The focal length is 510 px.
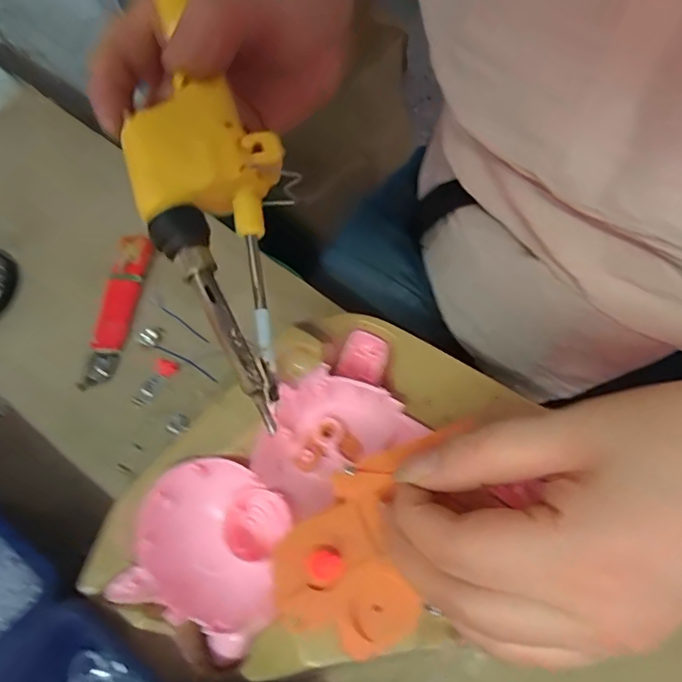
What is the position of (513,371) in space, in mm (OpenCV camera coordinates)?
(111, 20, 330)

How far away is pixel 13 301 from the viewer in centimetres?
33.5

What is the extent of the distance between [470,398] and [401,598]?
0.341ft

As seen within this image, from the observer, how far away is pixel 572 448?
0.15 m

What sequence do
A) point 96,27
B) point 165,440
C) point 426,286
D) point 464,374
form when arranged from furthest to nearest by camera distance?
point 96,27 > point 426,286 > point 165,440 > point 464,374

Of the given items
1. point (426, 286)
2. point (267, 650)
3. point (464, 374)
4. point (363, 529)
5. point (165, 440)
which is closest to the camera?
point (363, 529)

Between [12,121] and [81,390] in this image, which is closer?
[81,390]

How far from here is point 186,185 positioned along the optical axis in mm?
169

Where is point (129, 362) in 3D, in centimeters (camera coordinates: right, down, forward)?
(-12.7, 1.3, 30.7)

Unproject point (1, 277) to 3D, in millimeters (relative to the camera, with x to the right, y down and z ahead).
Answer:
(-223, -42, 336)

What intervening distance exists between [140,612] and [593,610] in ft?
0.54

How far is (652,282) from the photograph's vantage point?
24.9cm

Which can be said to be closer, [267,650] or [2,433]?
[267,650]

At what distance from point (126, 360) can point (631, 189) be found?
27.6cm

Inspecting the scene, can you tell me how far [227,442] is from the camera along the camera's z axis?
229mm

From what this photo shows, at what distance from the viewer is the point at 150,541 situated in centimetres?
21.6

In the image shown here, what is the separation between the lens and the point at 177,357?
0.992ft

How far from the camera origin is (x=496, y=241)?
0.32 metres

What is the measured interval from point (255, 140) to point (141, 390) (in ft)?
0.58

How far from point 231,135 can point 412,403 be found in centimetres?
14.3

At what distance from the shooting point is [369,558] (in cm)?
17.7

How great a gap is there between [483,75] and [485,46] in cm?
1.2

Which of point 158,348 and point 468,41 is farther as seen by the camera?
point 158,348
